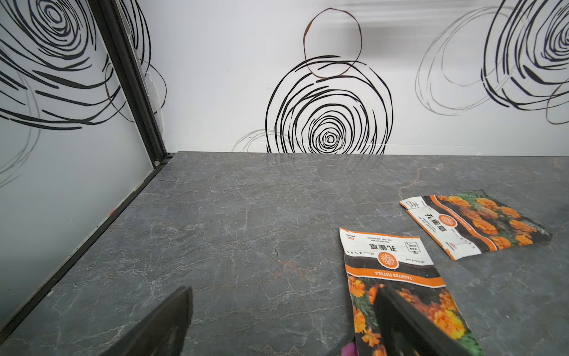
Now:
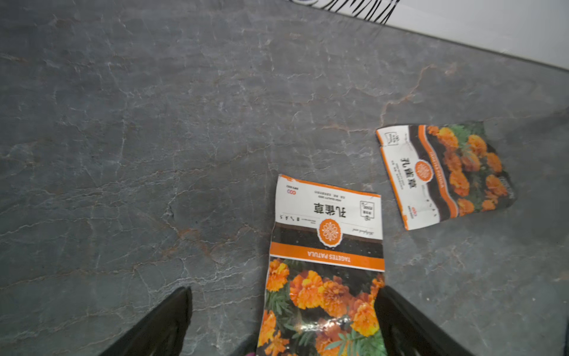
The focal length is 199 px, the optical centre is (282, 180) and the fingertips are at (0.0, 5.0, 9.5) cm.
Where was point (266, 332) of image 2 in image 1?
[359, 324]
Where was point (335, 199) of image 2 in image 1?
[384, 241]
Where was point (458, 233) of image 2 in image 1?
[508, 262]
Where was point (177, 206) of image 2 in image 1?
[279, 249]
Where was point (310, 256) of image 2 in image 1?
[378, 275]
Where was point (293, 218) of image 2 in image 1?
[356, 252]
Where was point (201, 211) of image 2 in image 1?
[294, 251]
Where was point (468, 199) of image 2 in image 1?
[500, 236]
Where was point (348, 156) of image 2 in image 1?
[384, 217]
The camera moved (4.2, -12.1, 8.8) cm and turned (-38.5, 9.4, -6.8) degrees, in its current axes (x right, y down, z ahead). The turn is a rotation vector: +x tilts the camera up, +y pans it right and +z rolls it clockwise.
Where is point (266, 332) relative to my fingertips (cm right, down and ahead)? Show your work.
Same point in image 1: (359, 324)
Lens distortion: small
Without the rotation = (359, 324) rotated by (38.5, -9.4, 6.8) degrees = (305, 173)
Disparity in y = 173 - 332 = -159 px
Pixels from centre = 173 - 180 = -7 px
Depth = (focal length * move down - pixels from centre * move ahead) / disparity = (199 * (-12.1) - (-7) * 8.8) / (-159) = (-2407.9 - (-61.6)) / (-159) = -2346.3 / (-159) = 14.8 cm
Right of the camera ~ -1.1 cm
Down from the camera ~ 10.6 cm
From the fingertips = (right, down, depth) - fingertips = (-1.1, 10.6, 14.8) - (0.0, 5.0, 9.5) = (-1.1, 5.6, 5.3) cm
Between the fingers? no
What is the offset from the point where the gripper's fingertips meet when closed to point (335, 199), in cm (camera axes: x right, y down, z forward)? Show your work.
Same point in image 1: (384, 241)
Lens distortion: small
Without the rotation = (384, 241) rotated by (38.5, -9.4, 6.8) degrees = (346, 112)
Disparity in y = 112 - 199 = -87 px
Pixels from centre = 112 - 180 = -68 px
Depth = (focal length * move down - pixels from centre * move ahead) / disparity = (199 * (-12.1) - (-68) * 8.8) / (-87) = (-2407.9 - (-598.4)) / (-87) = -1809.5 / (-87) = 20.8 cm
Right of the camera = (x - centre x) * depth / focal length = (335 - 282) * 20.8 / 199 = 5.5 cm
Down from the camera = (y - centre y) * depth / focal length = (199 - 180) * 20.8 / 199 = 2.0 cm
From the fingertips = (right, down, depth) - fingertips = (5.5, 2.0, 20.8) - (0.0, 5.0, 9.5) = (5.5, -3.0, 11.3) cm
Between the fingers? no
